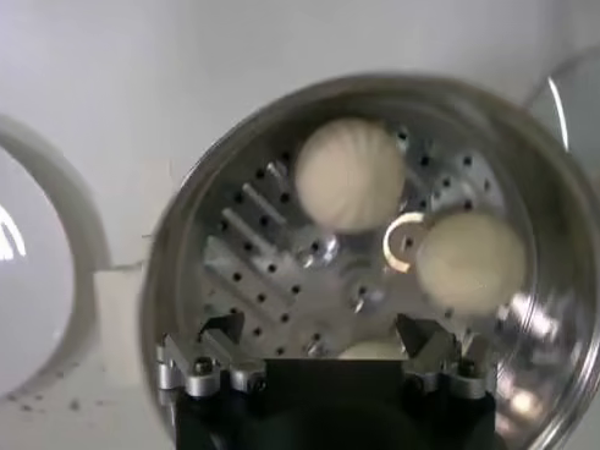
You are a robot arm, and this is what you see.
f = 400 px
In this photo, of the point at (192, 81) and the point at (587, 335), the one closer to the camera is the point at (587, 335).
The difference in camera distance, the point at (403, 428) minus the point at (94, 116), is -28.0 cm.
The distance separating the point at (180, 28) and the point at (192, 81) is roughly 5.1 cm.
